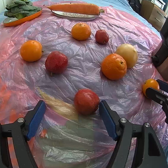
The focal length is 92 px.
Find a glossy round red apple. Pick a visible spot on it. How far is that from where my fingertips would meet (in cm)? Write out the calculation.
Where the fingertips would meet: at (71, 101), depth ≈ 13.1 cm
Glossy round red apple: at (86, 101), depth ≈ 10.2 cm
Ahead = object depth - fingertip depth = 10.2 - 13.1 = -2.9 cm
Right of the fingertips ≈ 1.8 cm
Down from the fingertips ≈ -0.7 cm
Total distance = √(ahead² + right² + down²) = √((-2.9)² + 1.8² + (-0.7)²) = 3.5 cm
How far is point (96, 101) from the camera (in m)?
0.104
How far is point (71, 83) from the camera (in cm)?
13.3
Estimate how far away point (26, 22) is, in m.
0.225
